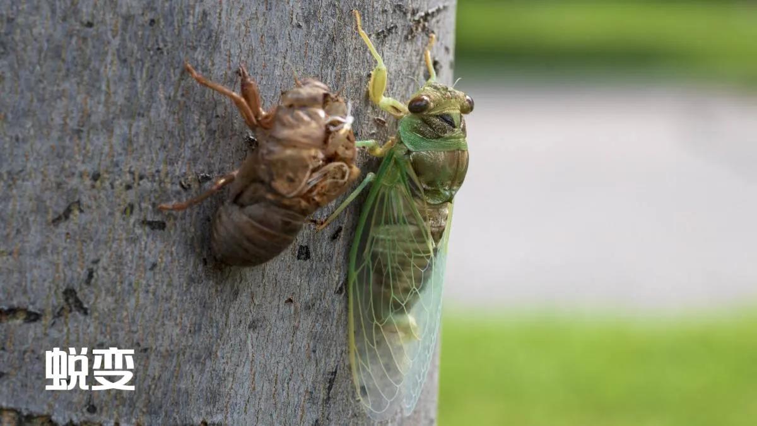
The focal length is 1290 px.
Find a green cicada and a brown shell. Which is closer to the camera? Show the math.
Green cicada: at (402, 241), depth ≈ 20.4 cm
Brown shell: at (287, 175), depth ≈ 16.1 cm
Depths: 16.1 < 20.4
Closer to the camera: brown shell
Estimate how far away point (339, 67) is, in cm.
17.2
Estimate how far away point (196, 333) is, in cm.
15.8
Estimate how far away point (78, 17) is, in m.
0.15
